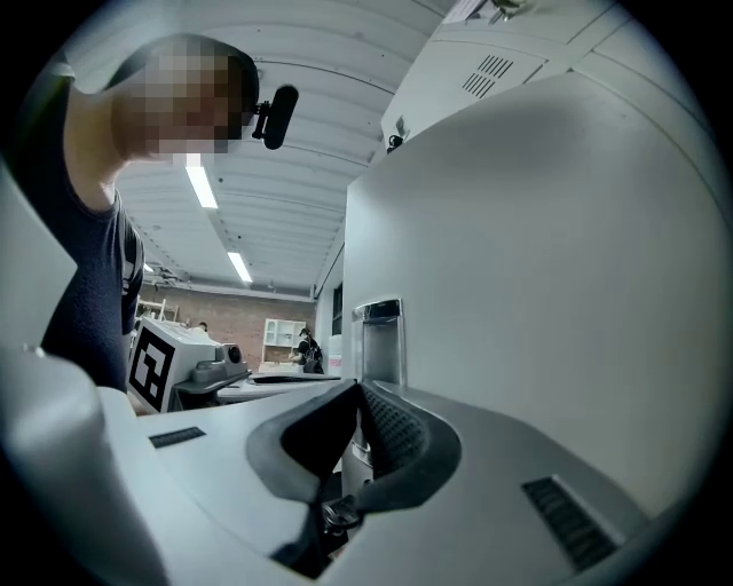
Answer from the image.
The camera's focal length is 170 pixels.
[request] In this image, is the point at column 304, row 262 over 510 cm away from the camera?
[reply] No
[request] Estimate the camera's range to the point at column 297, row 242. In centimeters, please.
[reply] 267.7 cm
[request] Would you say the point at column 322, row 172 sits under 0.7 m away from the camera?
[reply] No
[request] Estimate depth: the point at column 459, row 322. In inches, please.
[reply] 3.4 in
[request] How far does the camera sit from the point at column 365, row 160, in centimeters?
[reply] 145.8 cm
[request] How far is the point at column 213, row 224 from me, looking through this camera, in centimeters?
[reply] 183.9 cm
